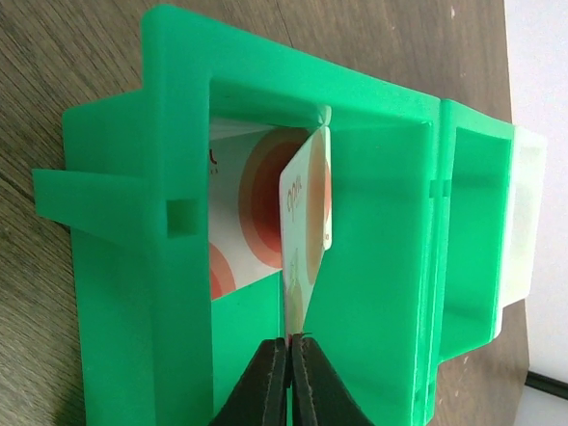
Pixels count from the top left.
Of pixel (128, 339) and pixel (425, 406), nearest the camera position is pixel (128, 339).
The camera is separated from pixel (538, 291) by 737 millimetres.
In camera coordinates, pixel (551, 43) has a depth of 459 millimetres.
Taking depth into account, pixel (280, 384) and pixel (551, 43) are 561 millimetres apart.
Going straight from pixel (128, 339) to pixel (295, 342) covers 45 millimetres.
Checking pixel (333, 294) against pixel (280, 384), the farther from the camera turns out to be pixel (333, 294).
